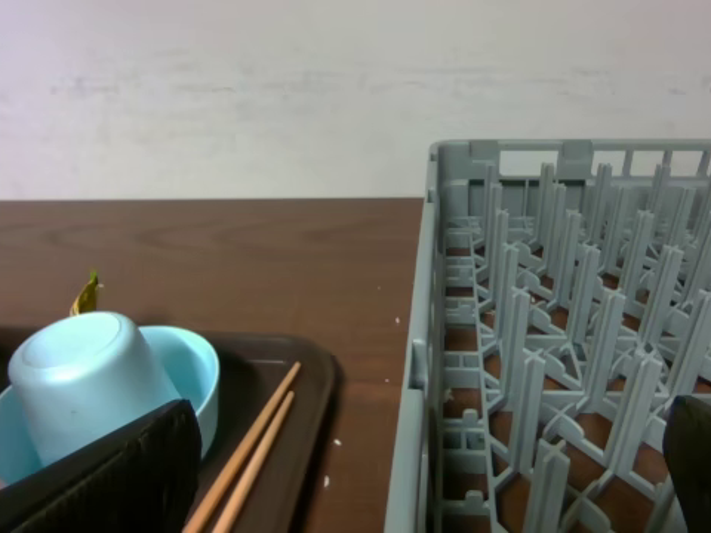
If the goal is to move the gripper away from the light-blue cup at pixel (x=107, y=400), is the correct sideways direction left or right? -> Right.
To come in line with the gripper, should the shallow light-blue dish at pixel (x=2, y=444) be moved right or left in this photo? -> Right.
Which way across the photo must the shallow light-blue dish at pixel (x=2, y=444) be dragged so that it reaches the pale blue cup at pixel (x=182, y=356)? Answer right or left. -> Right.
